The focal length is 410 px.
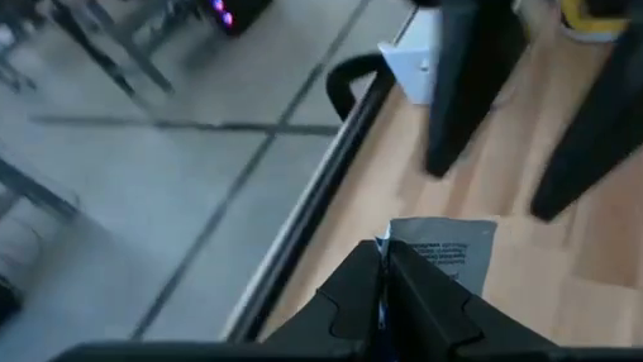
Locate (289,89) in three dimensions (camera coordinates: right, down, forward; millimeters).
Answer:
(-189, -549, 2498)

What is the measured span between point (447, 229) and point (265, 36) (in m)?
3.36

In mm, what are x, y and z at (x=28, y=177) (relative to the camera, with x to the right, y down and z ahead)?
(-1812, -18, 2655)

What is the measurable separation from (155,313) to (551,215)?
1920mm

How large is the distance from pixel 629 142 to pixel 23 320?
9.015 ft

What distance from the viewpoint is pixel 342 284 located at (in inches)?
3.07

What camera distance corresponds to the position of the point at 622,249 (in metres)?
0.27

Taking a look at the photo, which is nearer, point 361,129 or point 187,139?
point 361,129

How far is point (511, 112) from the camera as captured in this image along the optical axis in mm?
403

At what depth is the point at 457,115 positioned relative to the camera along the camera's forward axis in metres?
0.13

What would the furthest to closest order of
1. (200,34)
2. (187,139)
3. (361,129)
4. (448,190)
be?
(200,34), (187,139), (361,129), (448,190)

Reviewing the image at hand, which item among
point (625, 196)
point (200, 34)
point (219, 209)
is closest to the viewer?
point (625, 196)

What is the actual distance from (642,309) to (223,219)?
6.083 ft

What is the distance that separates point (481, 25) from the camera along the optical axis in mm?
127

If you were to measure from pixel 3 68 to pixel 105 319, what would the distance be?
3.64 m

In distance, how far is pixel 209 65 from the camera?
334.7cm

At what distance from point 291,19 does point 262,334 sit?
3158 mm

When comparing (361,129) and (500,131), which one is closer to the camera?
(500,131)

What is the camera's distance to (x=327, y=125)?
81.25 inches

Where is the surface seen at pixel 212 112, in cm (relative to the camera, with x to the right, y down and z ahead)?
(-72.0, -45.6, 278.7)

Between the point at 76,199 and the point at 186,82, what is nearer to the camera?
the point at 76,199

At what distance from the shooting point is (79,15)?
3.35 metres

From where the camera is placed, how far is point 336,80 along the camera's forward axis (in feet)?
1.77
